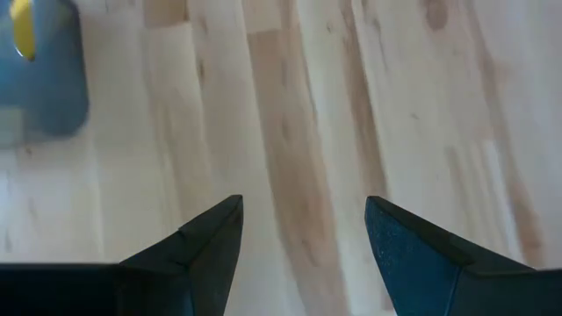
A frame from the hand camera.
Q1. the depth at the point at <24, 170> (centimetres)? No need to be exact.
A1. 23 centimetres

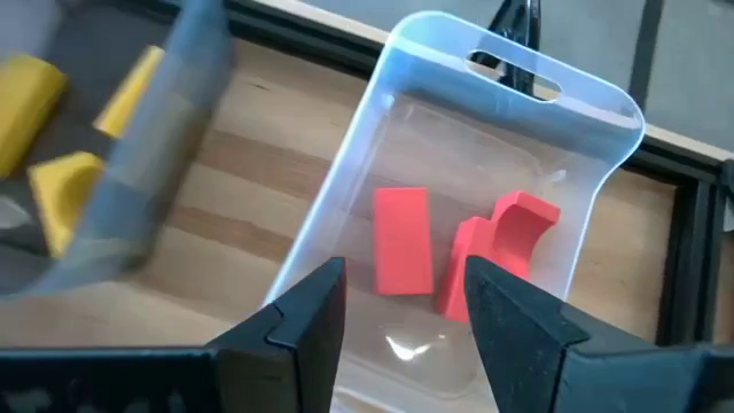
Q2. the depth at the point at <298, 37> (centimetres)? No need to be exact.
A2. 25 centimetres

